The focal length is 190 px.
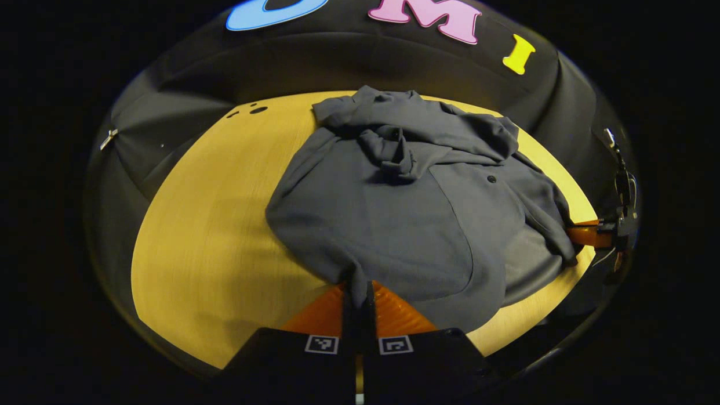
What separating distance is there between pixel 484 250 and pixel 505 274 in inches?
1.57

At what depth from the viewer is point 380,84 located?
0.503 metres

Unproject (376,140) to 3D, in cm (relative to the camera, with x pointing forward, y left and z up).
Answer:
(25.1, -2.3, 10.0)

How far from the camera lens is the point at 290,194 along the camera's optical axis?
0.202 metres

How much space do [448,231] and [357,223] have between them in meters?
0.094

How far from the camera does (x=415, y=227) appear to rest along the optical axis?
0.577 ft

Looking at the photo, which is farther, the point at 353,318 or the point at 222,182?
the point at 222,182

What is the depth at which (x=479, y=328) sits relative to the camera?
0.332 ft

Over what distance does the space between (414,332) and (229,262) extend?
178 millimetres

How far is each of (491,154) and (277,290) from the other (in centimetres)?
37.7

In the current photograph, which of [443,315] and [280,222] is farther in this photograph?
[280,222]

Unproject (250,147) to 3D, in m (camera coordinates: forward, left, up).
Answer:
(0.286, 0.202, 0.116)

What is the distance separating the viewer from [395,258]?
152 mm

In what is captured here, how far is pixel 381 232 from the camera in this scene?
17.3 centimetres

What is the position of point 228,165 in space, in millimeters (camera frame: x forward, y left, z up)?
(252, 222, 74)

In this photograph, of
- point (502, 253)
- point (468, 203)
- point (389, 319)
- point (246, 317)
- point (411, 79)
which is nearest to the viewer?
point (389, 319)

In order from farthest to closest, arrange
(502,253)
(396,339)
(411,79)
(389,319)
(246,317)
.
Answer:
(411,79)
(502,253)
(246,317)
(389,319)
(396,339)

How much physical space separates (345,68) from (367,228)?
22.13 inches

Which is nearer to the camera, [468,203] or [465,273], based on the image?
[465,273]

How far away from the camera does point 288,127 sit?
1.100 ft

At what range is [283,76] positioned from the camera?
0.416 meters

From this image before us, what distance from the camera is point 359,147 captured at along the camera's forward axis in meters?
0.266

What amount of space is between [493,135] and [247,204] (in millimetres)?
415
